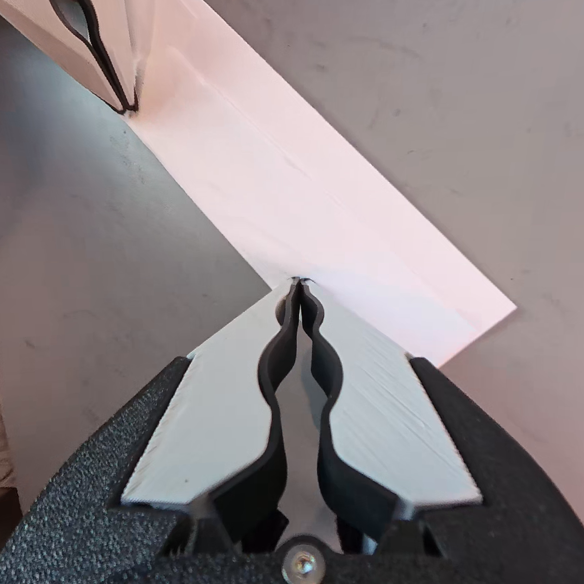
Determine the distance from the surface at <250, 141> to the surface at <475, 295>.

4.3 inches

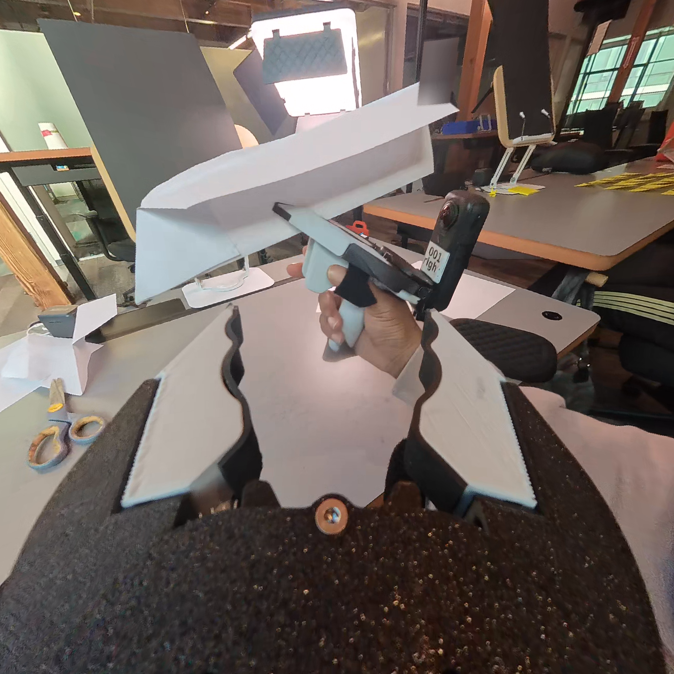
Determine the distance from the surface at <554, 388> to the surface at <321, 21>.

39.7 inches

